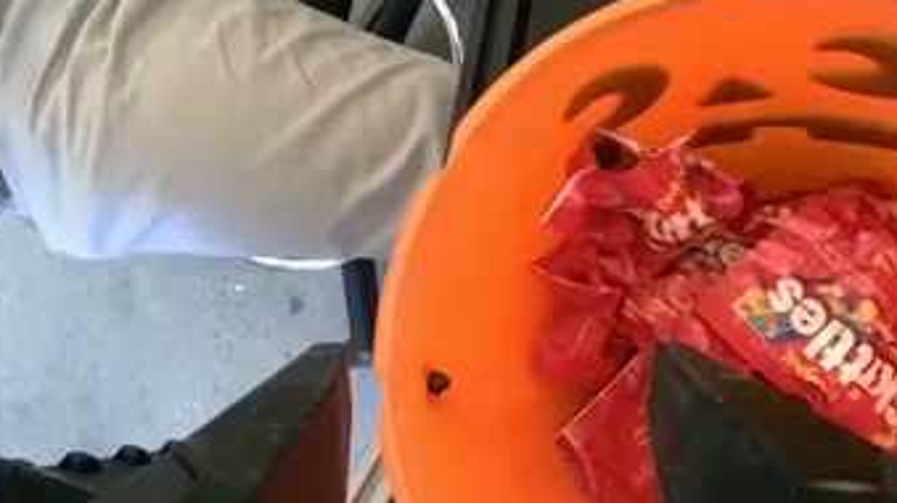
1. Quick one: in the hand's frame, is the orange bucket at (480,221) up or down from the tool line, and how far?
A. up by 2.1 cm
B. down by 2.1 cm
B
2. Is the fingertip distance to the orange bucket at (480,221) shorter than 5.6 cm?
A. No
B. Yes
A
